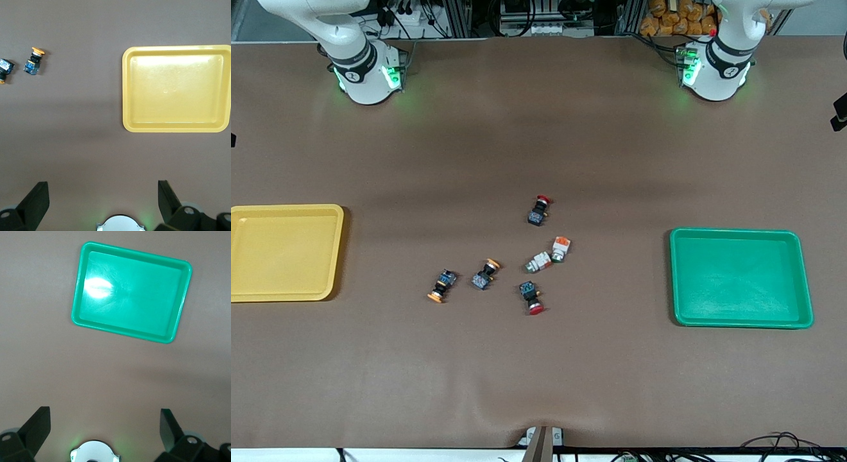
between the point at (27,190) and the yellow tray located at (179,88) which is further from camera
The point at (27,190) is more distant.
In this picture, how far from the camera is the point at (137,132), in centimeters?
63.2 centimetres, roughly.
The point at (162,15) vs the point at (39,140), which is nearer the lens?
Should be the point at (162,15).
Give me the range from the camera to the point at (172,149). Give it in centimeters.
Estimated at 63.7 centimetres.
How far off is the point at (124,90) from whoever took this picture, in centimeters?
58.1 centimetres or so.
How far is the point at (118,39) from where the picture was taken, in centimeters?
Roughly 56.9 centimetres.
